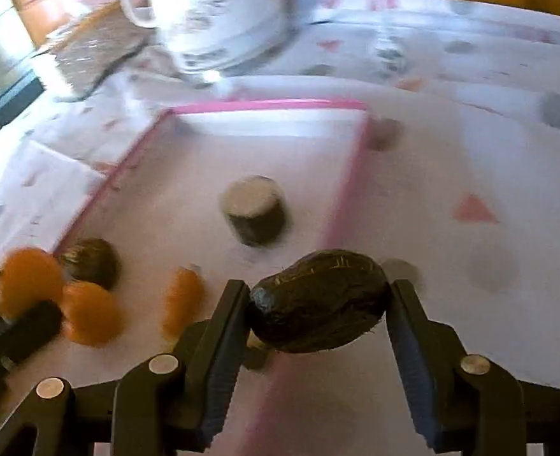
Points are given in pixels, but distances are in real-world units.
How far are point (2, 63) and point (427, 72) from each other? 430.4 cm
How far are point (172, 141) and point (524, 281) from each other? 29.6 cm
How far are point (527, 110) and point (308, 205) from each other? 17.5 cm
